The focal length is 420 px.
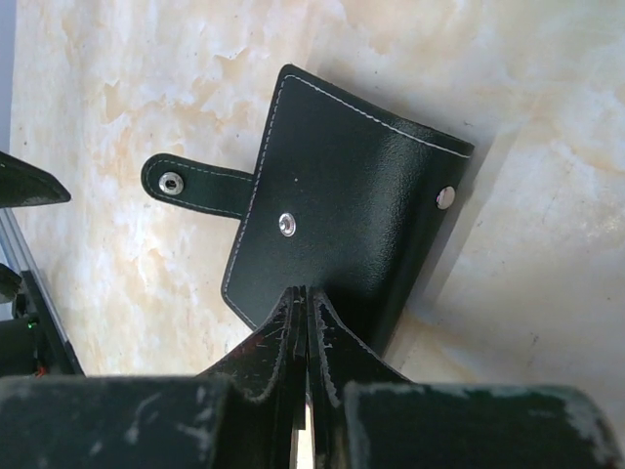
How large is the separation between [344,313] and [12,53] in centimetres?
63.0

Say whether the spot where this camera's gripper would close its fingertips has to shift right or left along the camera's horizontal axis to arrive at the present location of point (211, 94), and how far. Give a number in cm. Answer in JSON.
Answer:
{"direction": "left", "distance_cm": 4.9}

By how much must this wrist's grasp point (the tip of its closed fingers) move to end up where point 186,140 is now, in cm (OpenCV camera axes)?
(-6.8, -7.4, 8.5)

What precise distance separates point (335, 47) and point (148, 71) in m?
0.157

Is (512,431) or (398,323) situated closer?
(512,431)

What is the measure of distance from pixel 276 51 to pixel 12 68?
0.560 m

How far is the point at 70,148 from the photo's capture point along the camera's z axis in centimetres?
37.9

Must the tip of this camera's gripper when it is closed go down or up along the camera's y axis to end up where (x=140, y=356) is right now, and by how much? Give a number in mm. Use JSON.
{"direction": "down", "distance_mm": 63}

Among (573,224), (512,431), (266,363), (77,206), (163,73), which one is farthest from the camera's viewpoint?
(77,206)

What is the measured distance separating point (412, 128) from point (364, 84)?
0.039m

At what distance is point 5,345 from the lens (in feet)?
1.361

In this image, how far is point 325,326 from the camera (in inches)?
4.04

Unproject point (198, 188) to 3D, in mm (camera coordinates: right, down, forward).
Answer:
(-45, -19, 170)

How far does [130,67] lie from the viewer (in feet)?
0.924

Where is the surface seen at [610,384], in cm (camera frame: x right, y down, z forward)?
(7.2, 3.6, 9.9)

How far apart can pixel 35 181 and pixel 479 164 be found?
143 millimetres

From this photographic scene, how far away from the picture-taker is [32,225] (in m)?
0.497

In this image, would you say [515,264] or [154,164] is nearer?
[515,264]

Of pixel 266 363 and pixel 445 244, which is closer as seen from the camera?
pixel 266 363

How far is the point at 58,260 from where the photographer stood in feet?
1.397

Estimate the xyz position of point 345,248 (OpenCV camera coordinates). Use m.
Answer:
(0.011, 0.005, 0.136)

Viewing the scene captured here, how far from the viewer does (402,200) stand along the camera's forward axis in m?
0.120

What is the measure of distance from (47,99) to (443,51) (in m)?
0.434

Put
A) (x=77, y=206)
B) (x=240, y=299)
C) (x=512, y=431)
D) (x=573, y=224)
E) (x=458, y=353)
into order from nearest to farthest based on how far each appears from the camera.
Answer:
(x=512, y=431) < (x=573, y=224) < (x=458, y=353) < (x=240, y=299) < (x=77, y=206)

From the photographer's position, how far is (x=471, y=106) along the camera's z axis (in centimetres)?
12.0

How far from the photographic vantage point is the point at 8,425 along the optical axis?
0.104ft

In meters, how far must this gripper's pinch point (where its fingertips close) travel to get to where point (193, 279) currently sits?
0.107
